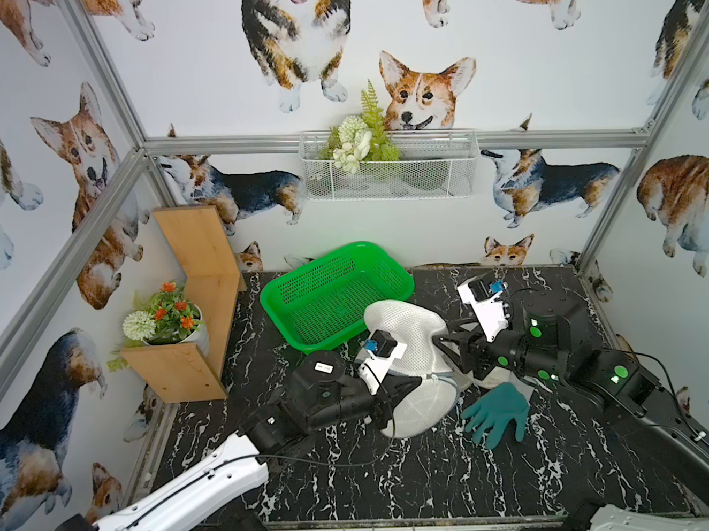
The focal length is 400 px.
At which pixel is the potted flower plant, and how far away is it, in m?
(168, 317), 0.840 m
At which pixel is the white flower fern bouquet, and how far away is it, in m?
(355, 141), 0.810 m
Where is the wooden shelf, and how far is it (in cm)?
(177, 372), 85.3 cm
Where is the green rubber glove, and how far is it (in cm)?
(504, 402), 94.5 cm
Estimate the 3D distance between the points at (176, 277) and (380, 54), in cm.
78.1
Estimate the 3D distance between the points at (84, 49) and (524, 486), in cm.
123.5
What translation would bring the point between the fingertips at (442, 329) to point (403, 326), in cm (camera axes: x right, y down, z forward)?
-6.7, -0.6, -1.1
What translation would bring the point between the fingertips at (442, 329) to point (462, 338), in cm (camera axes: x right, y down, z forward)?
1.4, 0.7, -8.9
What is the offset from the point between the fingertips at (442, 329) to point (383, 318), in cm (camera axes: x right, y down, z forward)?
-9.9, -1.9, -1.1
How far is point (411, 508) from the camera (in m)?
0.812
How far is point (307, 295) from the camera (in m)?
1.159
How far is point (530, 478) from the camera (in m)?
0.846
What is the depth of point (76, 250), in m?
0.700
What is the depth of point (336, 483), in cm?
84.3
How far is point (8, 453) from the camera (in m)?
0.594
